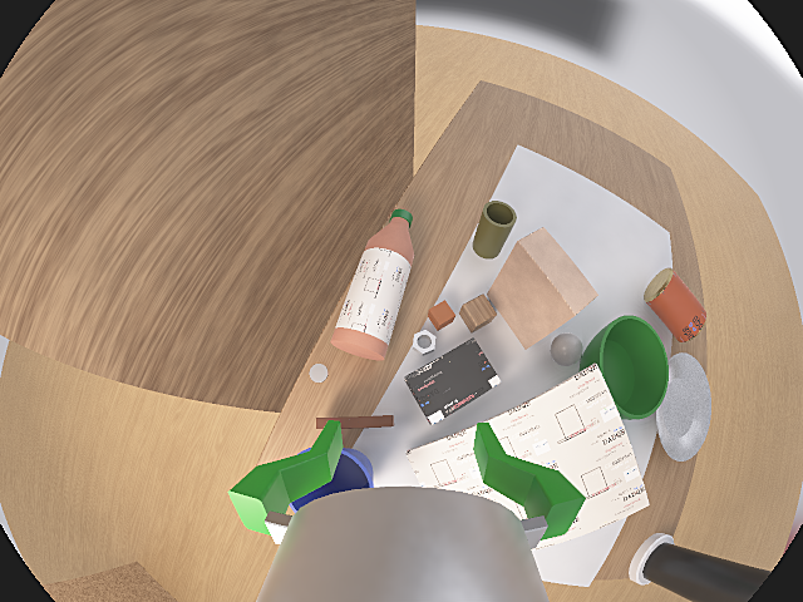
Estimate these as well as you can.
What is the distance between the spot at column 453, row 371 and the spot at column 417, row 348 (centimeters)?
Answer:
5.4
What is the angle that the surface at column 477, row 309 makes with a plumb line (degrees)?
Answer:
89
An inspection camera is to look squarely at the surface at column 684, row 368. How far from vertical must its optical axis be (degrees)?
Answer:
26
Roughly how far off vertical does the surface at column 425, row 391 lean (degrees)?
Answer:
90
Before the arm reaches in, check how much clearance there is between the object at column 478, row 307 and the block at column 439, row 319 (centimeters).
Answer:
1.2
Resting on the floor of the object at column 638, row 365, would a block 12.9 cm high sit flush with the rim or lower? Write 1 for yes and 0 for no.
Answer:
0
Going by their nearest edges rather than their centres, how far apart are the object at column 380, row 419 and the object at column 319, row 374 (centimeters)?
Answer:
4.3
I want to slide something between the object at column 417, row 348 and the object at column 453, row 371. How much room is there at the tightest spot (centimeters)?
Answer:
1.4
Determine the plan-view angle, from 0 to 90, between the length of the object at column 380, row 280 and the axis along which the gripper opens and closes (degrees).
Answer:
76
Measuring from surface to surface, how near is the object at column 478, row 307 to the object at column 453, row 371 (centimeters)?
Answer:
1.6
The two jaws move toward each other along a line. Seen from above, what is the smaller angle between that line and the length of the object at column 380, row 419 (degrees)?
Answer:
6
